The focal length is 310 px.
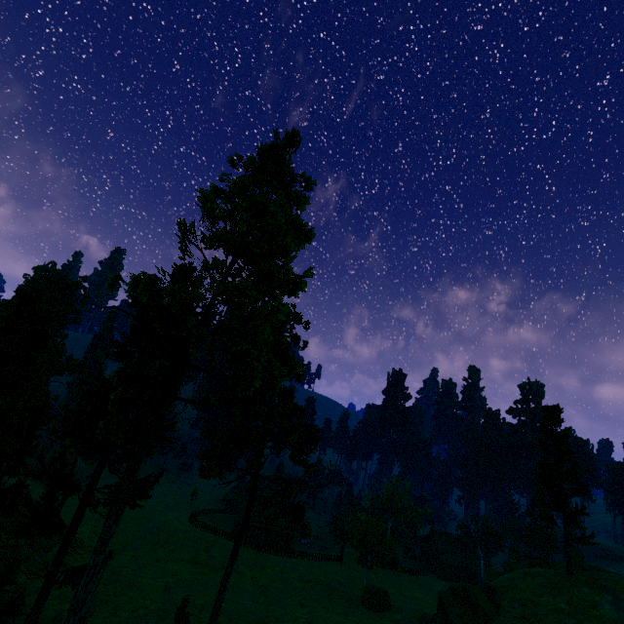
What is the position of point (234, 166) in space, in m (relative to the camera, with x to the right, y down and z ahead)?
(-7.35, -13.83, 29.59)

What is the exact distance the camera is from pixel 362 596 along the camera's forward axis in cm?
4238

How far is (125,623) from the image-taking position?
29750mm

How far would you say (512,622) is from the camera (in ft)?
80.2

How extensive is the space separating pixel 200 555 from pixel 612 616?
48.8m

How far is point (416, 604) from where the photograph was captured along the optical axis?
48.2 meters

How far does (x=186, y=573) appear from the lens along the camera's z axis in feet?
139

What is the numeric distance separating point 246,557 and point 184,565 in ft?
34.1

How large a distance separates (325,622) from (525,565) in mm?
23032

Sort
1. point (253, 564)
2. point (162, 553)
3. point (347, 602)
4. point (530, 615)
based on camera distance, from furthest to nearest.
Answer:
1. point (253, 564)
2. point (162, 553)
3. point (347, 602)
4. point (530, 615)

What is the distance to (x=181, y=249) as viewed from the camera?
21.0 m

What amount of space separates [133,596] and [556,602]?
42255 mm

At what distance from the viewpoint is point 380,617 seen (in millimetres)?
38094

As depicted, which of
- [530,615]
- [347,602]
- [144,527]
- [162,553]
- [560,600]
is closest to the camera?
[530,615]

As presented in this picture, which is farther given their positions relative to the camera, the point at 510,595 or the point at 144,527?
the point at 144,527

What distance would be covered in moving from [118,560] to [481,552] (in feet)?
238

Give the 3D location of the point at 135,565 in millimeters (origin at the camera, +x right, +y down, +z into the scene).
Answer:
(-23379, 33426, 41219)

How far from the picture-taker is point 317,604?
134ft

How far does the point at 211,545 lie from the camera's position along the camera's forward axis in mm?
50375

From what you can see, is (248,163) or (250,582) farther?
(250,582)

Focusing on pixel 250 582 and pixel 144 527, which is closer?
pixel 250 582

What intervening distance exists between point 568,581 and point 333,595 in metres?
30.0

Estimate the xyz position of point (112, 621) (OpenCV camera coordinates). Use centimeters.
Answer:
(-1896, 2944, 2967)
